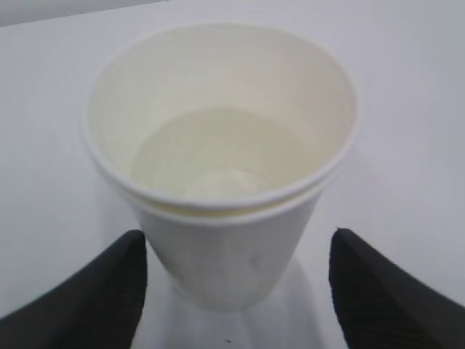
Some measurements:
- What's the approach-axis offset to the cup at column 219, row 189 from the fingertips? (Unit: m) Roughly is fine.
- Estimated 0.05 meters.
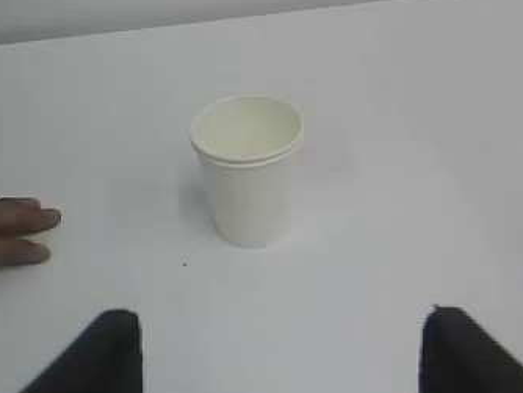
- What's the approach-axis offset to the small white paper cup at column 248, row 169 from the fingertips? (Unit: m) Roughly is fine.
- Estimated 0.35 meters.
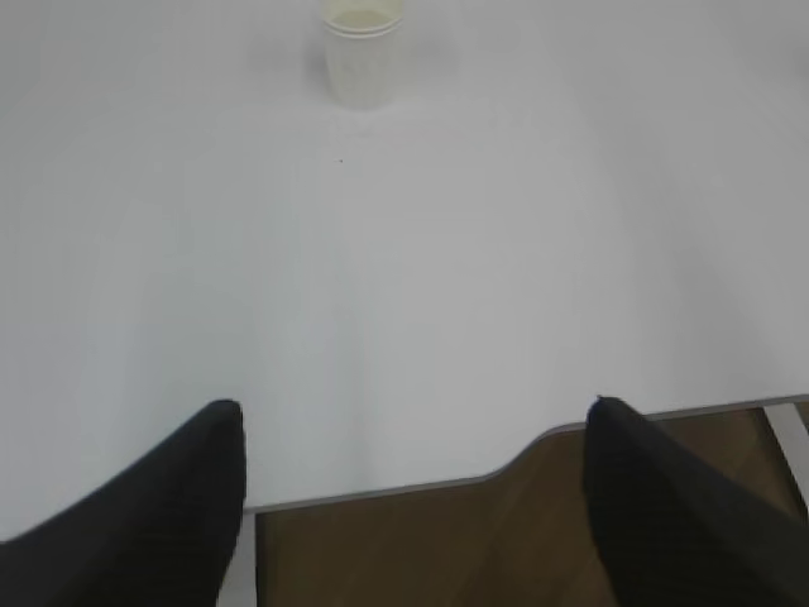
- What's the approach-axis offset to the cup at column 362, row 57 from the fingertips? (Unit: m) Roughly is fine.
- Estimated 0.41 meters.
